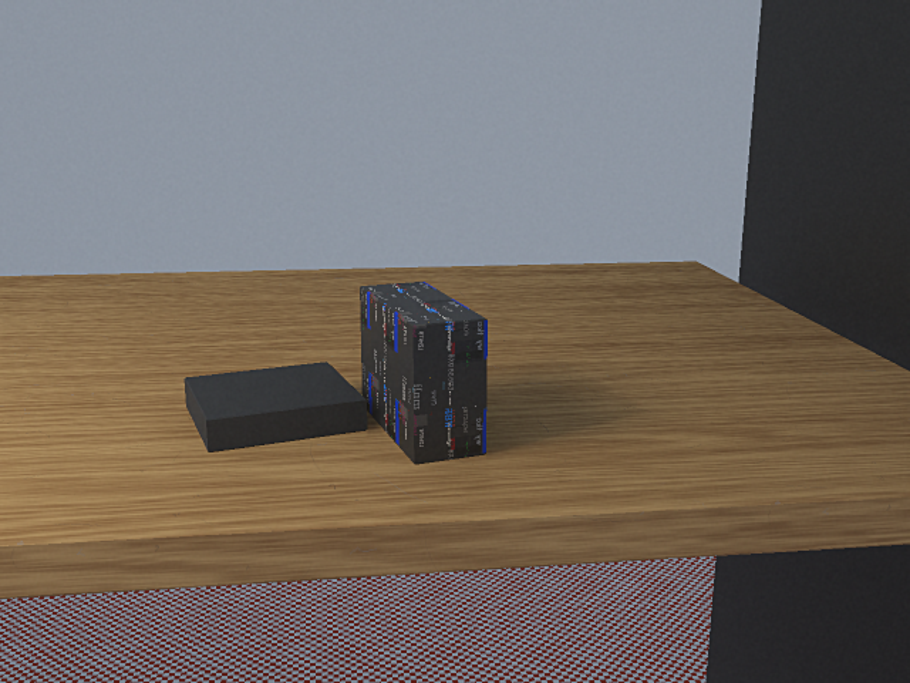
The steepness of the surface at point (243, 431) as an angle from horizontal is 90°.
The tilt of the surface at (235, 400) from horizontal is 0°.
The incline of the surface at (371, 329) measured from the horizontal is 90°.
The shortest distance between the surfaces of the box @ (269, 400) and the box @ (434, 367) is 9 millimetres.
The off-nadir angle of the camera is 75°.
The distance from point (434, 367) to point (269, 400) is 114 millimetres.
